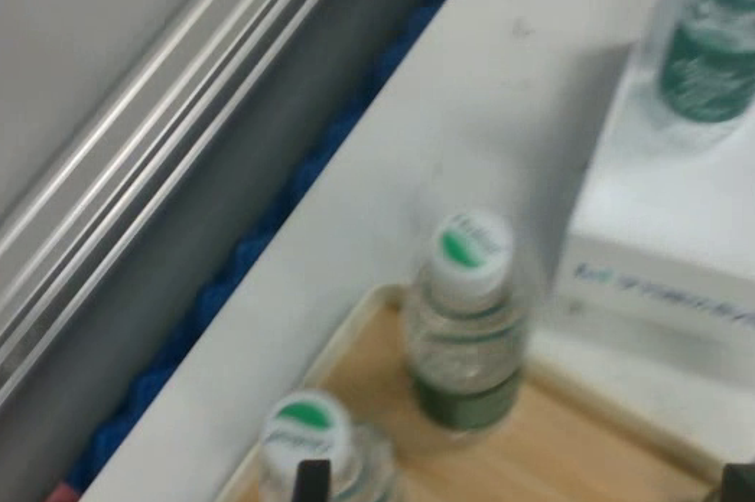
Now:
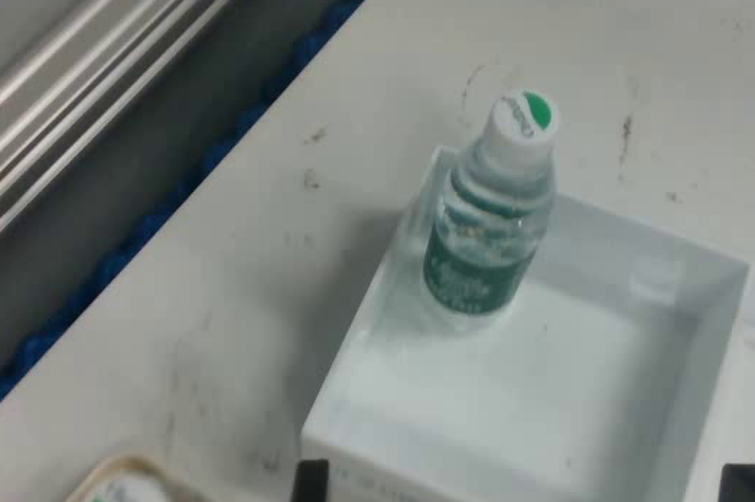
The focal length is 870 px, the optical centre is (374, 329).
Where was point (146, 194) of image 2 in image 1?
[331, 99]
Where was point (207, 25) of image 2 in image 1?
out of view
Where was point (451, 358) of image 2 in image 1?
[688, 178]
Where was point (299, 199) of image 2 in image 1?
[512, 47]
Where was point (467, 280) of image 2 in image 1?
[717, 76]
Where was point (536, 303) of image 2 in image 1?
out of view
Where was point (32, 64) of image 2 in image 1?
out of view
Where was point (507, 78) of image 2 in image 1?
out of view
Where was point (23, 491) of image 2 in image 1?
[291, 328]
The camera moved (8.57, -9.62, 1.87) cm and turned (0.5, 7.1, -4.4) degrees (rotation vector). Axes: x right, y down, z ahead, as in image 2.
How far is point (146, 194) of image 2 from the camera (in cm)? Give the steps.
Same point in image 1: (331, 99)
Lens distortion: small
Corrected for the turn = (331, 99) rotated by (-0.5, -7.1, 4.4) degrees = (240, 97)
Shift in y = 97 - 194 = -97 px
Pixels from centre = 97 - 329 = -232 px
Depth = (focal length × move down - pixels from centre × move ahead) / shift = (870 × (-9.62) - (-232) × 1.87) / (-97) = (-8369.4 - (-433.84)) / (-97) = -7935.56 / (-97) = 81.8 cm
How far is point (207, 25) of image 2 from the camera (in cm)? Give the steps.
Same point in image 1: out of view, so can't triangulate
Depth by eye ≈ 76.1 cm
